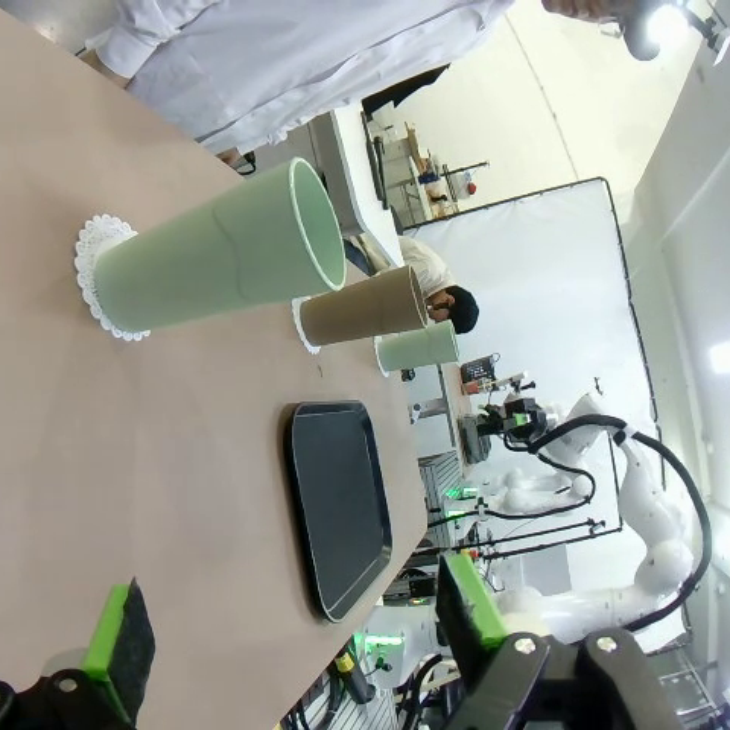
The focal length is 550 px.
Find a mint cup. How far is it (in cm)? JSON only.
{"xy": [263, 244], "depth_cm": 30.7}
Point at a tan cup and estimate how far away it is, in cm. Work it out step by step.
Position in the image: (380, 304)
Edges: (301, 325), (422, 295)
Size in the image = sqrt((422 - 301)^2 + (325 - 295)^2) = 125 px
Actual size: about 16.6 cm
Depth = focal length * actual size / size in the image = 550 * 16.6 / 125 = 73.0 cm
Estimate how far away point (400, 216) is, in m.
3.950
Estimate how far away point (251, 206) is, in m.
0.306
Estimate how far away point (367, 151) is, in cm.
170.7
